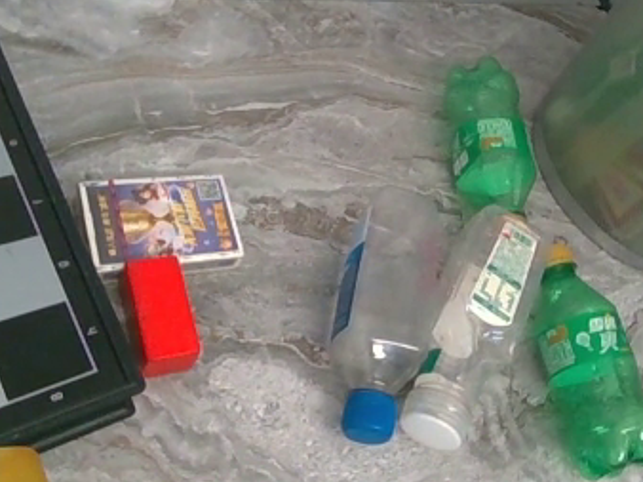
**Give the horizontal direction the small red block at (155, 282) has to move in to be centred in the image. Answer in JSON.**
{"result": "right"}

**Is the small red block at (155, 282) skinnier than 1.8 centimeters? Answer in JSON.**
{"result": false}

